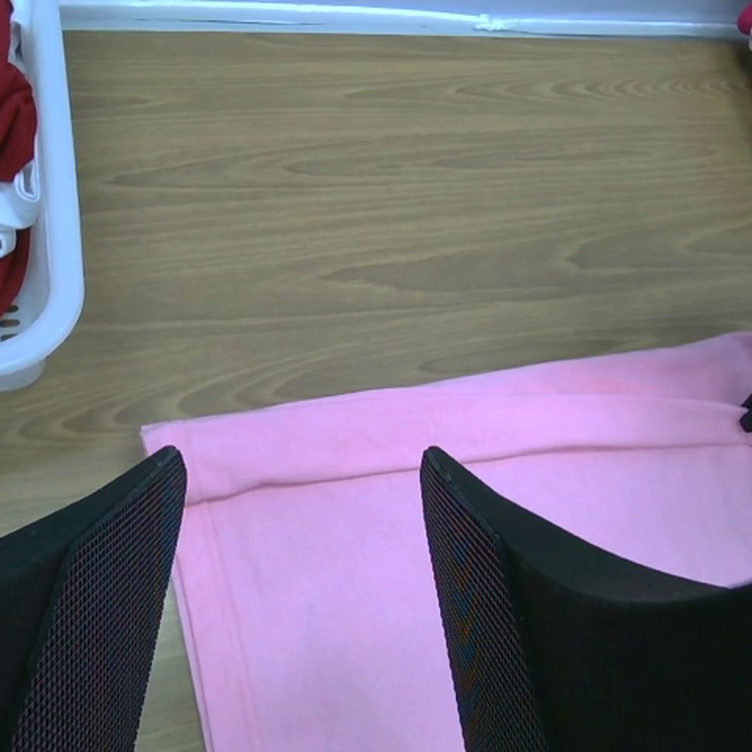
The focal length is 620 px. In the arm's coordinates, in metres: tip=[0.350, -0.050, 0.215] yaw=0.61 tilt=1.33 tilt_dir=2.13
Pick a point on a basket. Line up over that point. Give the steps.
Basket: at (5, 361)
Going straight down, the gripper lands at: (248, 579)
Gap right in the picture ≈ -0.106 m
Gap up in the picture ≈ 0.064 m
Picture right, in the arm's axes = (cos(yaw), sin(yaw)) = (cos(0.61), sin(0.61)) = (0.820, 0.573)
Picture up, in the arm's axes = (-sin(yaw), cos(yaw)) = (-0.573, 0.820)
Move = gap right · picture right + gap up · picture up = -0.106 · (0.820, 0.573) + 0.064 · (-0.573, 0.820) = (-0.124, -0.008) m
Goal = tip + move = (0.350, -0.050) + (-0.124, -0.008) = (0.226, -0.058) m
Length of the move = √((-0.124)² + (-0.008)²) = 0.124 m
Already lined up (within 0.02 m)? 0.124 ≥ 0.02, so no
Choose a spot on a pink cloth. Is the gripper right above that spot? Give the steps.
Pink cloth: at (306, 588)
Going straight down, the gripper lands at: (248, 579)
Gap right in the picture ≈ 0.031 m
Gap up in the picture ≈ -0.005 m
Picture right, in the arm's axes = (cos(yaw), sin(yaw)) = (cos(0.61), sin(0.61)) = (0.820, 0.573)
Picture up, in the arm's axes = (-sin(yaw), cos(yaw)) = (-0.573, 0.820)
Move = gap right · picture right + gap up · picture up = 0.031 · (0.820, 0.573) + (-0.005) · (-0.573, 0.820) = (0.028, 0.014) m
Goal = tip + move = (0.350, -0.050) + (0.028, 0.014) = (0.378, -0.036) m
Length of the move = √(0.028² + 0.014²) = 0.031 m
Lined up (within 0.02 m)? 0.031 ≥ 0.02, so no
